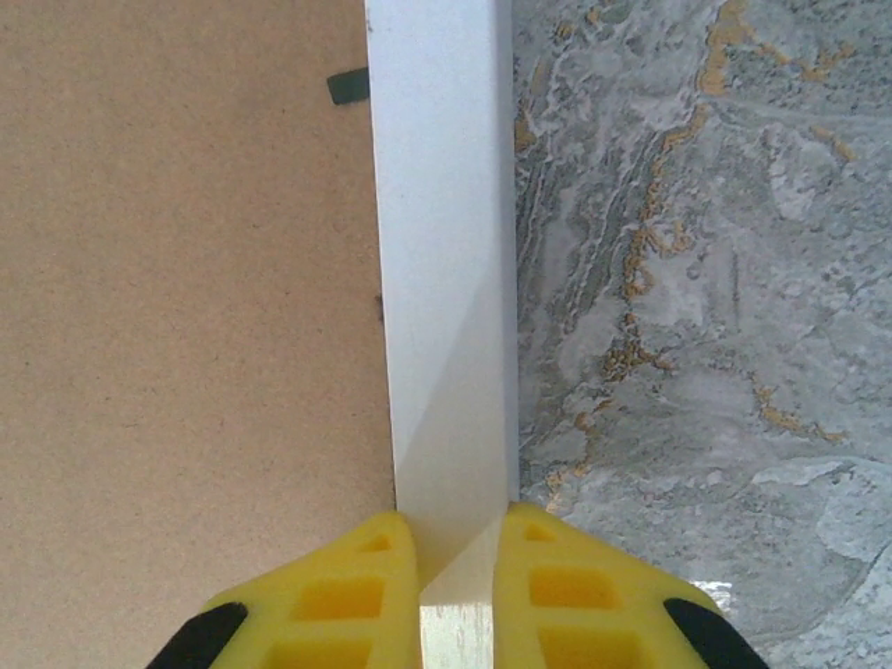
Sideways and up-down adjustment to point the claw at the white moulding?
Depth aside, aligning with the white moulding needs a move of 0.2 centimeters left and 7.5 centimeters up.
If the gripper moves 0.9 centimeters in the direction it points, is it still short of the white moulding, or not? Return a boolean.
True
